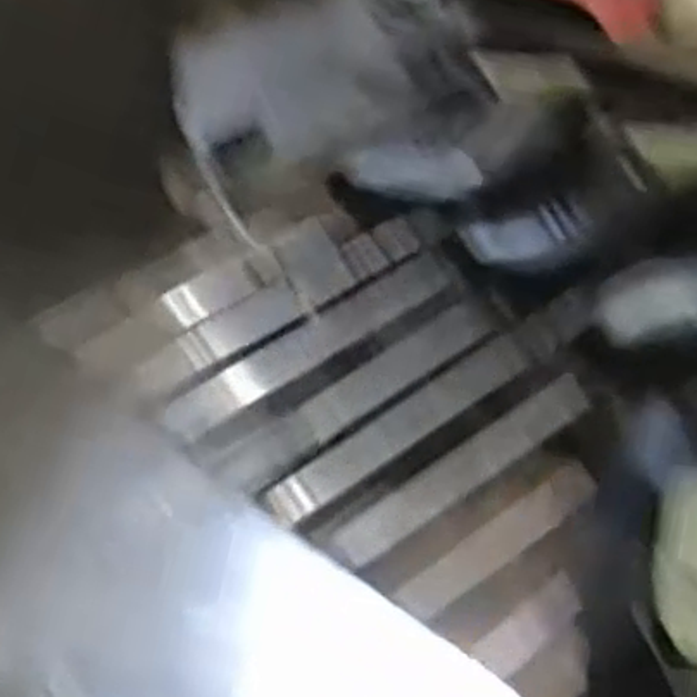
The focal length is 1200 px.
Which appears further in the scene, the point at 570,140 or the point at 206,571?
the point at 570,140

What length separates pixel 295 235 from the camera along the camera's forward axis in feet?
3.90

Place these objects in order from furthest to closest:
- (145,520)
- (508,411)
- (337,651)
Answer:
(508,411) > (145,520) > (337,651)

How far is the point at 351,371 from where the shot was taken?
102.8 centimetres

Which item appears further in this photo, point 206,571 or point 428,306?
point 428,306

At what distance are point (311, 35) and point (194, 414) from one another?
100.0 cm

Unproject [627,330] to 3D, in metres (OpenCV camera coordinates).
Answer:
(0.223, -0.015, 0.954)

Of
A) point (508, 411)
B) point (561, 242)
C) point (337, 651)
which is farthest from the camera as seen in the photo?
point (561, 242)

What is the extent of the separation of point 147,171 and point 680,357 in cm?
48.8

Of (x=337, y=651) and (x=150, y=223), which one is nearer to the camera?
(x=337, y=651)

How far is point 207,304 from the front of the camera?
3.626ft

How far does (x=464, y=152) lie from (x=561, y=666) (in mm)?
636

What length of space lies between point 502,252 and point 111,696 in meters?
0.56

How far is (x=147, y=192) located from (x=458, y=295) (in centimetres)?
29.8

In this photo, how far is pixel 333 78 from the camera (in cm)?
171.9

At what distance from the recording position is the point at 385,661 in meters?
0.73

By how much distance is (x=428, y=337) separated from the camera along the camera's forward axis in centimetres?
106.2

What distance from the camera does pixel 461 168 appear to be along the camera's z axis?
1231 millimetres

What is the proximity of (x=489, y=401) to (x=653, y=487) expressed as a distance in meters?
0.31

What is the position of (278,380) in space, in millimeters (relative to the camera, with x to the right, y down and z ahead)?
(-59, 27, 1017)

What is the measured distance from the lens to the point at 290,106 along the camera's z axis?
65.19 inches

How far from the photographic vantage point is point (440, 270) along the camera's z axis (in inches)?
45.15

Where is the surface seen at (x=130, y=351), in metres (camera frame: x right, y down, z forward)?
(-0.197, 0.002, 1.087)
